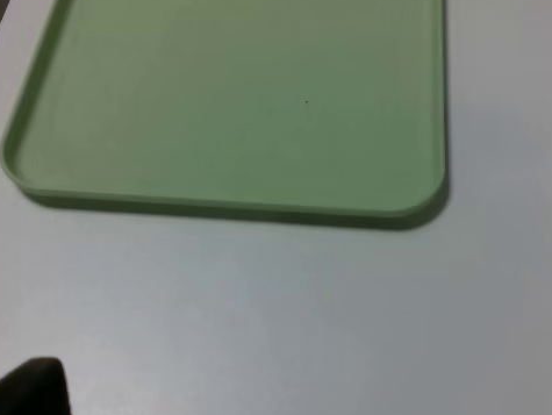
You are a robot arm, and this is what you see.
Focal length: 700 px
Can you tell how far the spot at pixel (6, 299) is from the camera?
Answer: 13.8 in.
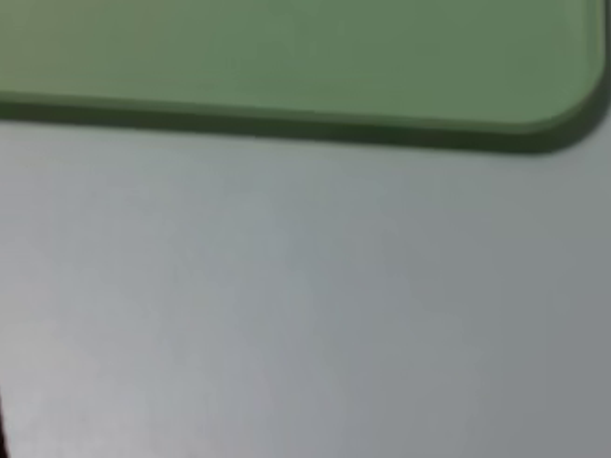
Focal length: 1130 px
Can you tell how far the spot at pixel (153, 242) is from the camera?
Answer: 13.9 in.
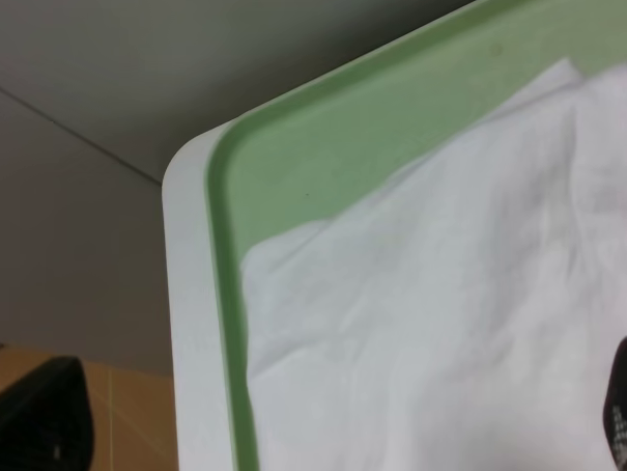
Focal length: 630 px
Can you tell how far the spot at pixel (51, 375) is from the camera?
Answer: 4.4 in.
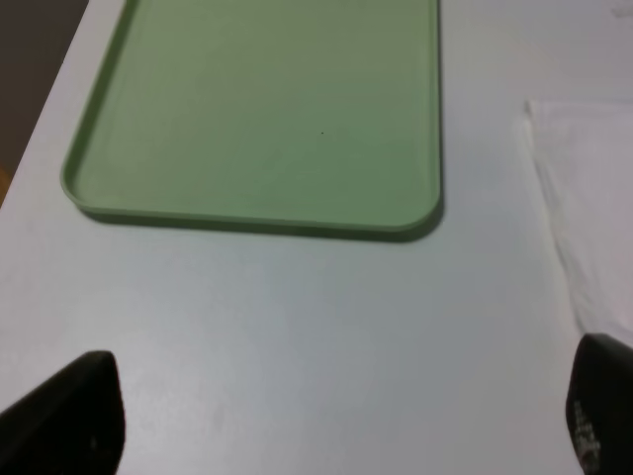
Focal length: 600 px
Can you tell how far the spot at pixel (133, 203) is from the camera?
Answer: 14.8 in.
